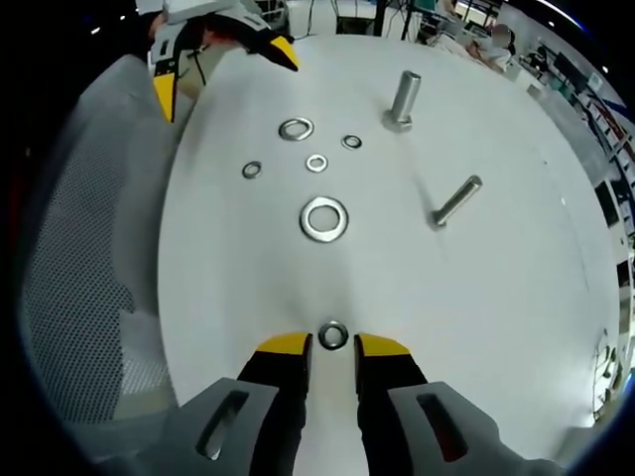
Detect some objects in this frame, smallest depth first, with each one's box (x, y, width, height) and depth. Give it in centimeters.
1. silver metal washer: [318, 320, 31, 31], 12.2 cm
2. silver metal bolt: [432, 176, 51, 51], 14.0 cm
3. silver metal washer: [300, 196, 48, 47], 14.7 cm
4. silver metal washer: [242, 161, 20, 17], 16.8 cm
5. silver metal bolt: [382, 70, 39, 62], 17.6 cm
6. silver metal washer: [341, 135, 21, 15], 17.9 cm
7. silver metal washer: [279, 117, 36, 25], 18.3 cm

